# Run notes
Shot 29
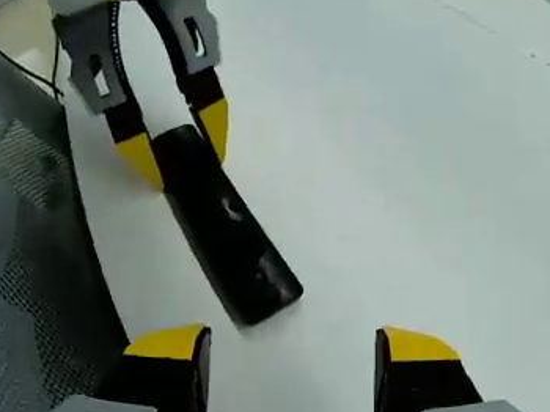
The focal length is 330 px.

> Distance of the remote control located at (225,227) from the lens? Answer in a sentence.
The image puts the remote control located at (225,227) at a depth of 20.1 centimetres.
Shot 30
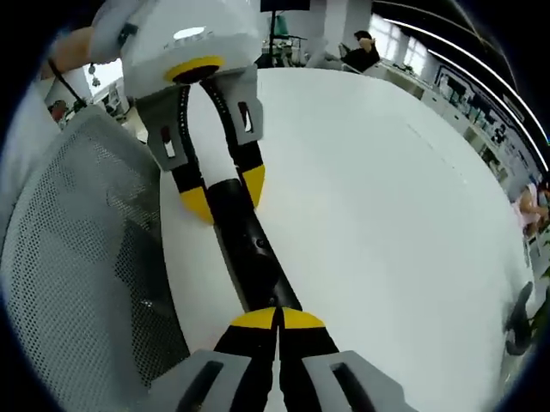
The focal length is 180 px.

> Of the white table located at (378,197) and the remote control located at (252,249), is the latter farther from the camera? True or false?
False
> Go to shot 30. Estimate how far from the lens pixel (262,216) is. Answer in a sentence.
In camera coordinates, pixel (262,216) has a depth of 18.8 centimetres.
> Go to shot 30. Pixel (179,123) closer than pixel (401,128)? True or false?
True
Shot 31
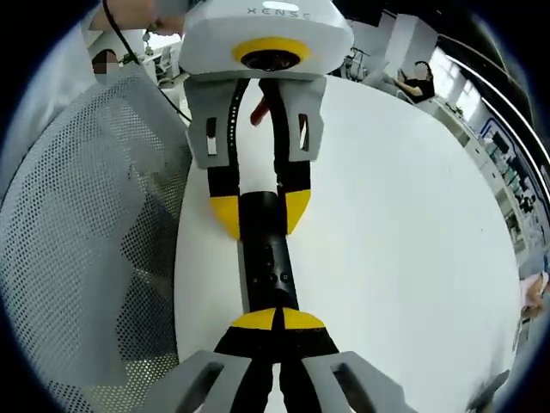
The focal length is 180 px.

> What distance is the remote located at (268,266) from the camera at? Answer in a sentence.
Along the camera's viewing axis, the remote located at (268,266) is 15.1 centimetres out.
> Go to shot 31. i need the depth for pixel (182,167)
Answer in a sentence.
Pixel (182,167) appears at a camera distance of 21.9 centimetres.
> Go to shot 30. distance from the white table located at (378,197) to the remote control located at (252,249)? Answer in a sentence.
distance from the white table located at (378,197) to the remote control located at (252,249) is roughly 16.9 centimetres
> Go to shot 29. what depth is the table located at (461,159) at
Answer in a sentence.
Relative to the camera, the table located at (461,159) sits at a depth of 24.6 centimetres.
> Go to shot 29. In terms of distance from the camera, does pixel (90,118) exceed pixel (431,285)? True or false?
True
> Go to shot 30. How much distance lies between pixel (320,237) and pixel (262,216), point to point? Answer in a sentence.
Pixel (320,237) and pixel (262,216) are 6.3 centimetres apart.
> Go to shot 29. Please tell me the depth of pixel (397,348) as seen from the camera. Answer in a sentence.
From the lens, pixel (397,348) is about 8.8 centimetres away.
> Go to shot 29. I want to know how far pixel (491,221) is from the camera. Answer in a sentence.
The range from the camera to pixel (491,221) is 21.6 centimetres.
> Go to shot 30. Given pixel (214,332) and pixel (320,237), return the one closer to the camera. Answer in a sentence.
Of pixel (214,332) and pixel (320,237), nearest the camera position is pixel (214,332).
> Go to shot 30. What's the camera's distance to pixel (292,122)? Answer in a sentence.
The z-distance from the camera to pixel (292,122) is 28.9 centimetres.
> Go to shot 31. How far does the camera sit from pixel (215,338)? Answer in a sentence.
The depth of pixel (215,338) is 12.2 centimetres.
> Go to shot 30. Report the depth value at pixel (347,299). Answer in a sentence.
The range from the camera to pixel (347,299) is 14.4 centimetres.
